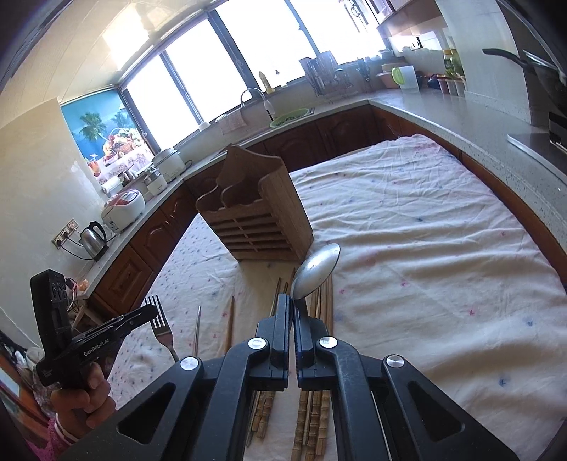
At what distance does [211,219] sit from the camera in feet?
1.102

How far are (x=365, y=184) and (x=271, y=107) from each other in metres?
1.440

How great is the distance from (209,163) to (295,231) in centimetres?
134.4

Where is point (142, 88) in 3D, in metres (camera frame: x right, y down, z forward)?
(-1.624, -1.730, 1.545)

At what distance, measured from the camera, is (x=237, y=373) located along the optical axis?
6.1 cm

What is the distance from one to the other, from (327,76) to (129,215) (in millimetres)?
1637

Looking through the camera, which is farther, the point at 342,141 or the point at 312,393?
the point at 342,141

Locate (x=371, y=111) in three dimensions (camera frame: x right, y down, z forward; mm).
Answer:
(489, -771, 1044)

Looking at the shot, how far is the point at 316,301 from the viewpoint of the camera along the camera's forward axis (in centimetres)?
26.1

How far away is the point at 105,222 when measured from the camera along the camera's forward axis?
1.101 metres

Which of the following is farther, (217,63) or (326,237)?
(217,63)

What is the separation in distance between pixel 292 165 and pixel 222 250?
106.3 centimetres

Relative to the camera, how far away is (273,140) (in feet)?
4.143

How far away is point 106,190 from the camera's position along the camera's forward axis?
1.293 metres

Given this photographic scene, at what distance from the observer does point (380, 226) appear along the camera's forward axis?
30.8 cm

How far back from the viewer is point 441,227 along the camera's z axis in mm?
249

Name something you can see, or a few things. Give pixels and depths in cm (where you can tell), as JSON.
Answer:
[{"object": "fork", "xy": [161, 325]}, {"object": "spoon", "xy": [315, 271], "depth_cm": 11.7}]

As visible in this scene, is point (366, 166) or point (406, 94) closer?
point (366, 166)
